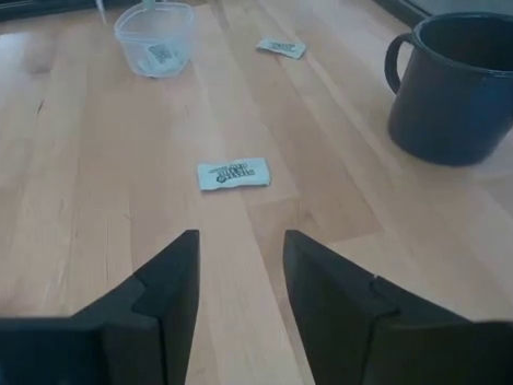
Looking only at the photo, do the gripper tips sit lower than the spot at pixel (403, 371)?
no
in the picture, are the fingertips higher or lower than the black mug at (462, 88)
lower
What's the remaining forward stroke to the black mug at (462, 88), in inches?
6.6 inches
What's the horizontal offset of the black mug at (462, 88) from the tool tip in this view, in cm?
17.1 centimetres to the right
